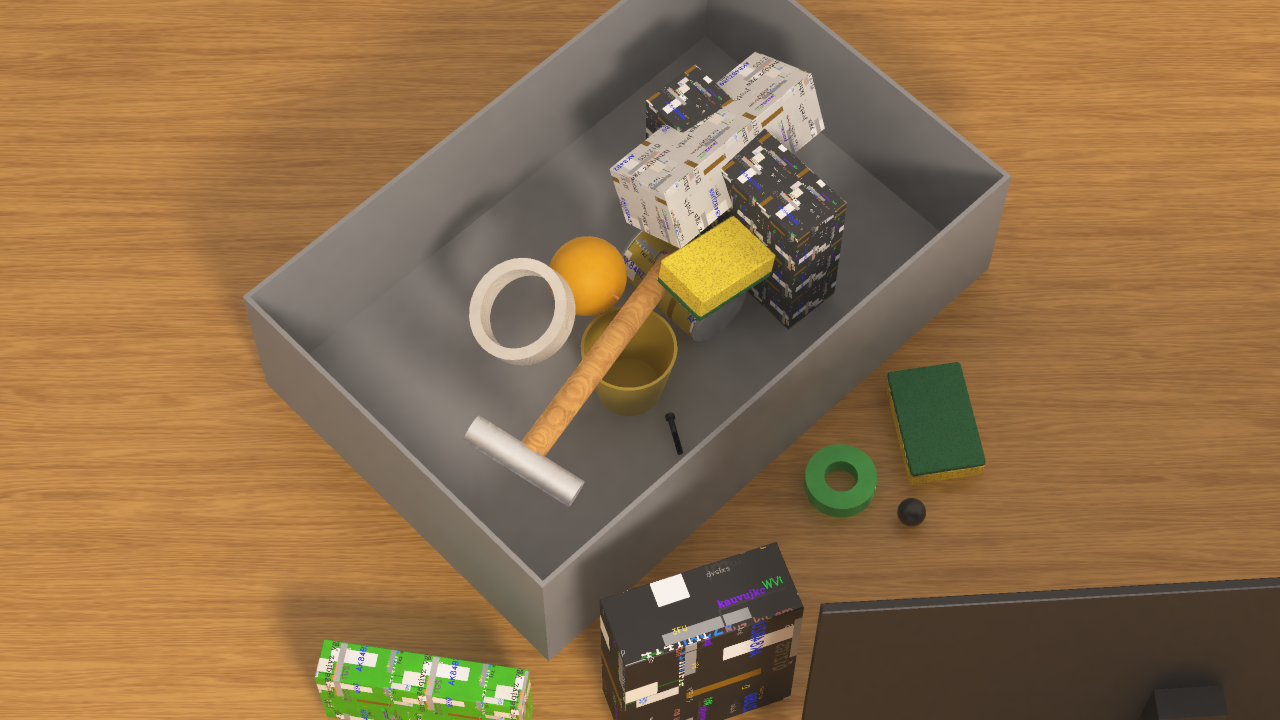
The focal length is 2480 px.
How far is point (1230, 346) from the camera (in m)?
2.426
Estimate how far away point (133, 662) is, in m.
2.268
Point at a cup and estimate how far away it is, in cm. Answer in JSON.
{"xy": [634, 364], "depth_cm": 240.8}
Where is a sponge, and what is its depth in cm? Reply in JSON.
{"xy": [716, 268], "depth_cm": 231.3}
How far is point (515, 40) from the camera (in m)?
2.599
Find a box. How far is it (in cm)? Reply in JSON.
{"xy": [703, 640], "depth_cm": 205.3}
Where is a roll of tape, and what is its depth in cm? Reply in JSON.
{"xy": [487, 300], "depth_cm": 232.7}
